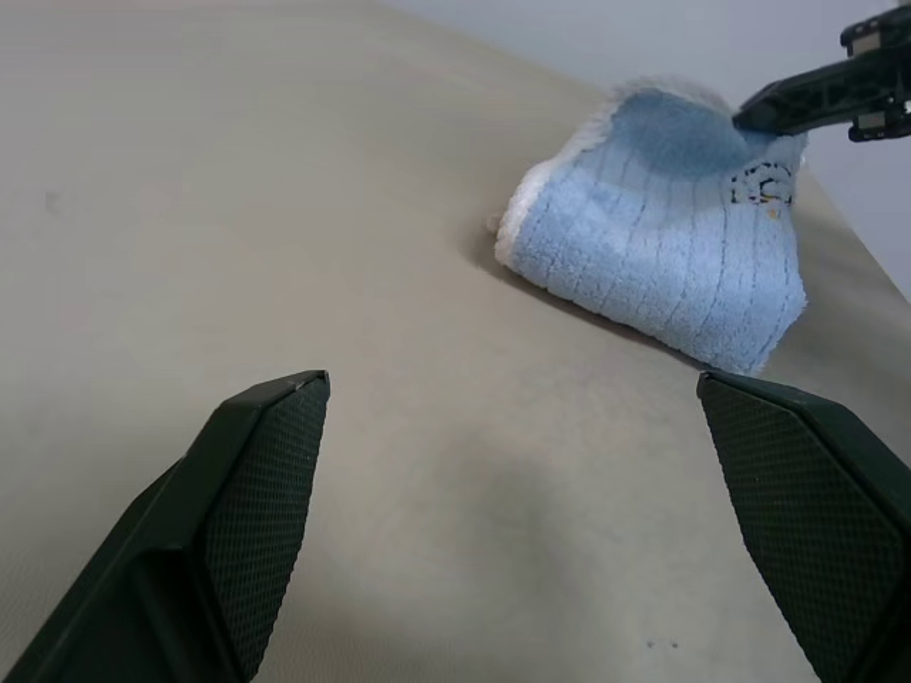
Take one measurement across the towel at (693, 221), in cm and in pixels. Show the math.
Real size ≈ 10.5 cm
Endpoints: (552, 156), (798, 269)
Size in pixels = √((798 - 552)² + (269 - 156)²) = 271 px
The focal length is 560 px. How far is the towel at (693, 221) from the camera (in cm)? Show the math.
Depth = focal length × real size / size in pixels = 560 × 10.5 / 271 = 21.7 cm
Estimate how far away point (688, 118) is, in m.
0.267
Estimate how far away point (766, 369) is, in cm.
24.1
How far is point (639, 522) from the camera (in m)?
0.150
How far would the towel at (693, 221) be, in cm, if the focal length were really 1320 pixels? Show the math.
Depth = focal length × real size / size in pixels = 1320 × 10.5 / 271 = 51.1 cm
